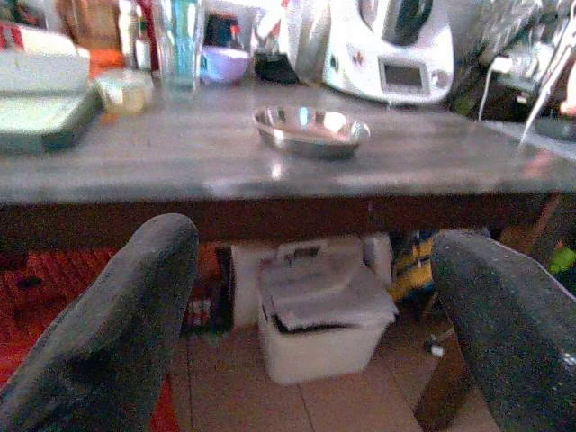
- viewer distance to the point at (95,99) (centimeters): 50
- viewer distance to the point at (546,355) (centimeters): 6
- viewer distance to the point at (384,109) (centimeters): 73
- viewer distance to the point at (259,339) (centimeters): 105
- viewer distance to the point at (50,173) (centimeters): 34
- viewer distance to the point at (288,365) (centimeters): 94
